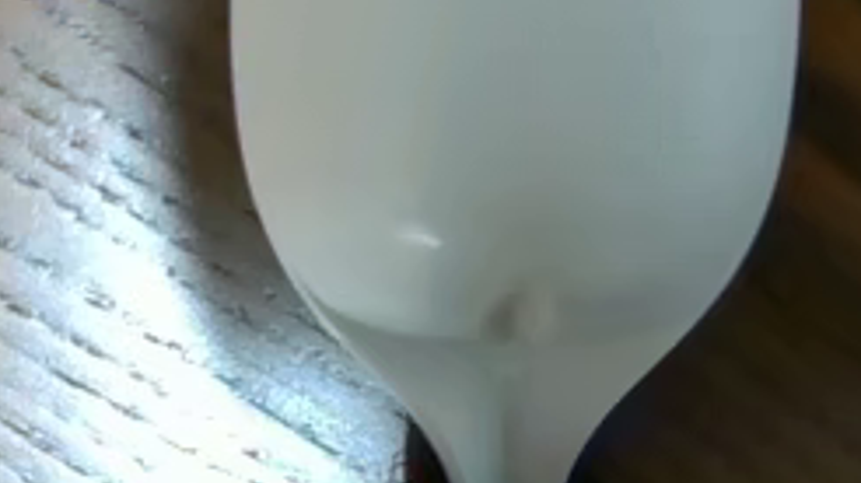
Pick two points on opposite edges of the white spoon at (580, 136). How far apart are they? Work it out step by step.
Real span ≈ 3.8 cm
Edge pixels: (243, 136), (782, 136)
Span in pixels = 782 − 243 = 539 px
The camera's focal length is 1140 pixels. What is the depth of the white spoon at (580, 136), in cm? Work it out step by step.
Distance from the camera = focal length × real span / span in pixels = 1140 × 3.8 / 539 = 8.0 cm
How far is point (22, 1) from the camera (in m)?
0.080
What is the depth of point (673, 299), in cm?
8.3
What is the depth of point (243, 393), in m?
0.092
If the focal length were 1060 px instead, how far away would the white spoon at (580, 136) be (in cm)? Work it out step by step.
Distance from the camera = focal length × real span / span in pixels = 1060 × 3.8 / 539 = 7.5 cm
